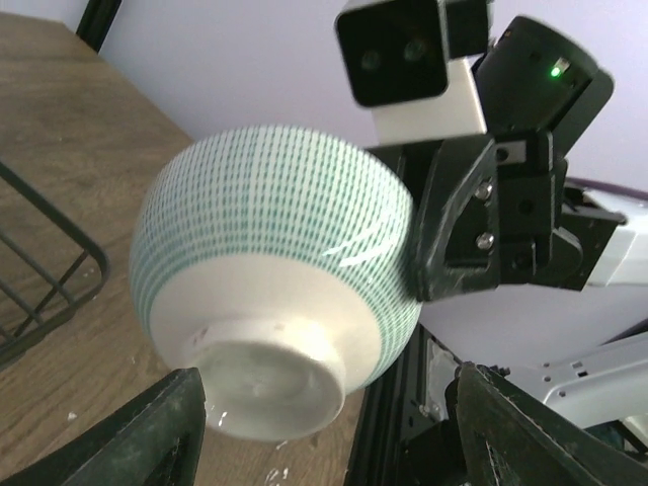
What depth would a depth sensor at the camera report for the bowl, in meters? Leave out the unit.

0.103

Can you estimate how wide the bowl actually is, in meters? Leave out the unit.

0.086

